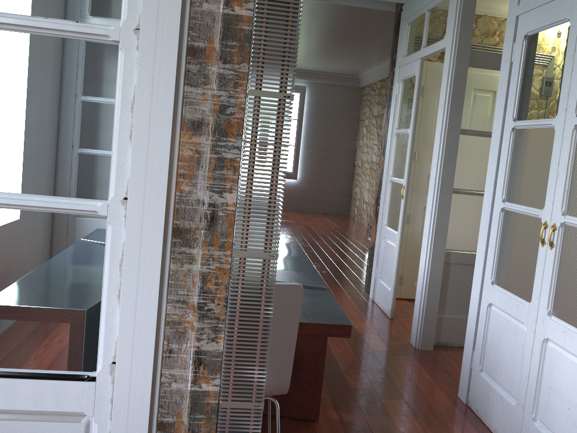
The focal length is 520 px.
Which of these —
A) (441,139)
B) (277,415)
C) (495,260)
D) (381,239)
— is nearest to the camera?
(277,415)

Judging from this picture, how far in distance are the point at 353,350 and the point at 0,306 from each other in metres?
2.72

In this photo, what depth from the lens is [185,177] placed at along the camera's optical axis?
128 cm

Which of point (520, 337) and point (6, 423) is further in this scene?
point (520, 337)

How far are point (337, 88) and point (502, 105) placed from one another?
838 centimetres

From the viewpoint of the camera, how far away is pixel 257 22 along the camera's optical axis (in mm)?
1218

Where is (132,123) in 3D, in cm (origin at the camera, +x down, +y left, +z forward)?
(-23, 39, 126)

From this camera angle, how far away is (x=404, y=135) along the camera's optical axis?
4428mm

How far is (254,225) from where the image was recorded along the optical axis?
1321 mm

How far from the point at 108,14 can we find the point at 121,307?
73 centimetres

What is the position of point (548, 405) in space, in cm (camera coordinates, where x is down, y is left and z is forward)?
(83, -114, 231)

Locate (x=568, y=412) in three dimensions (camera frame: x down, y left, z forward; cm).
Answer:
(81, -116, 218)

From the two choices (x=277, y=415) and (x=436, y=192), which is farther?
(x=436, y=192)

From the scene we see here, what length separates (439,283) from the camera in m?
3.73

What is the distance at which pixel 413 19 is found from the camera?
4395 millimetres

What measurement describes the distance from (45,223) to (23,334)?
0.96 feet

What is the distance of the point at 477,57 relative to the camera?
362 cm

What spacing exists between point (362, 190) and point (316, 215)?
114 centimetres

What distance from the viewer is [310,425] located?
2624mm

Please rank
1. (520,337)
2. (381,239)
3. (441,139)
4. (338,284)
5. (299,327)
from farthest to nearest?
(338,284), (381,239), (441,139), (520,337), (299,327)

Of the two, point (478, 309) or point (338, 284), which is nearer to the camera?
point (478, 309)

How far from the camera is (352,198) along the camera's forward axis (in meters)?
11.1

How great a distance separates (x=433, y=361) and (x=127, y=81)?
303 cm
